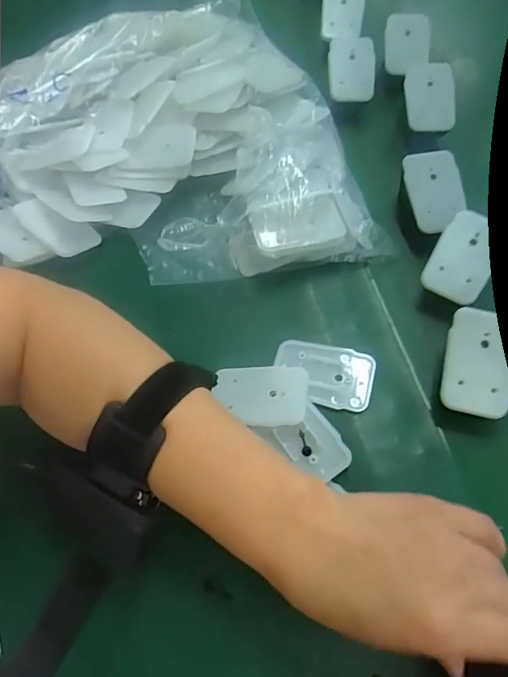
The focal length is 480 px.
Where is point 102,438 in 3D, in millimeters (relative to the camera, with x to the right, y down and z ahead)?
(-77, 51, 244)

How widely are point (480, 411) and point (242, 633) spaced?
0.20 m

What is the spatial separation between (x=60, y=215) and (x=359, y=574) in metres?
0.34

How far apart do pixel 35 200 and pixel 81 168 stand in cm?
4.7

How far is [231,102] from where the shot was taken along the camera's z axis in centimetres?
41.2

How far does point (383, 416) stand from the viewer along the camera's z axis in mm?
323

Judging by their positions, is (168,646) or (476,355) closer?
(168,646)

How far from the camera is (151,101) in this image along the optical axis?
421 mm

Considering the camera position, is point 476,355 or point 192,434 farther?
point 476,355

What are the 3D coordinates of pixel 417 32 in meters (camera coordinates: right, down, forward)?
(0.154, -0.289, 0.451)

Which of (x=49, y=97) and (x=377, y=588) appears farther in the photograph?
(x=49, y=97)

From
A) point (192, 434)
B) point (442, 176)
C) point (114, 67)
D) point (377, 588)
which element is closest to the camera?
point (377, 588)

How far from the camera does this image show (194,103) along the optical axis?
40.6cm

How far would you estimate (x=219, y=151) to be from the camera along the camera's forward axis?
41.8 centimetres

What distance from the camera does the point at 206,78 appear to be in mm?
419

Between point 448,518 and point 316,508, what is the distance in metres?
0.06

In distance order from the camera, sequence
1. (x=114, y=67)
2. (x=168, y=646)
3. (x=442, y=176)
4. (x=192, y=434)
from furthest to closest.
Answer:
(x=114, y=67) → (x=442, y=176) → (x=168, y=646) → (x=192, y=434)

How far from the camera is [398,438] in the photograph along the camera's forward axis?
31.7 centimetres

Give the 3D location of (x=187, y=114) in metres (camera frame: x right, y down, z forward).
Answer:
(-0.057, -0.193, 0.411)

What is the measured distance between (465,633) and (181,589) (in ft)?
0.54

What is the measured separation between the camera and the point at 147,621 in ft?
0.93

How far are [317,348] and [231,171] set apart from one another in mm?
180

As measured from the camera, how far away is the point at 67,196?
0.40m
